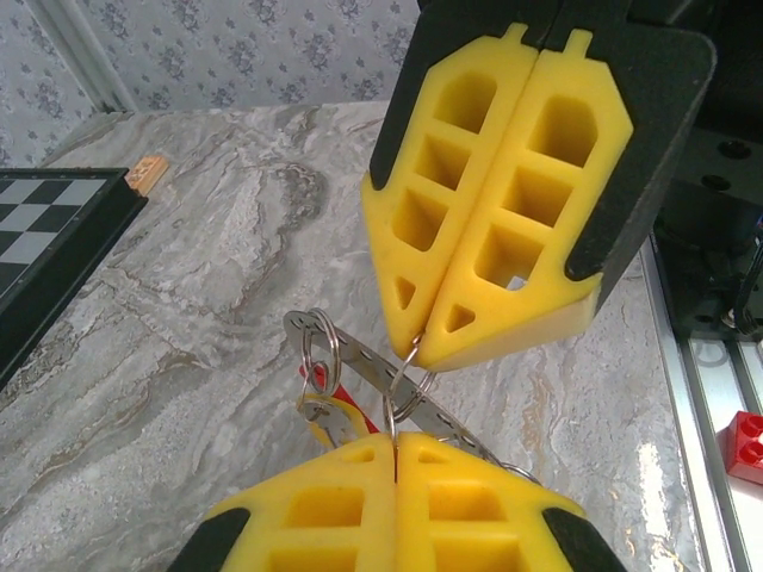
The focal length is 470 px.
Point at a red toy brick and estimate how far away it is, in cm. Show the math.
Location: (737, 455)
Edges: (744, 412), (744, 478)
Size in pixels = 478 - 412 = 66 px
Physical size ~ 3.5 cm
Distance from the camera = focal length * physical size / size in pixels = 470 * 3.5 / 66 = 24.9 cm
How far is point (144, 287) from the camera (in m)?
0.429
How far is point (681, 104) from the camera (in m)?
0.070
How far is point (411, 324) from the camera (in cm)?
9.4
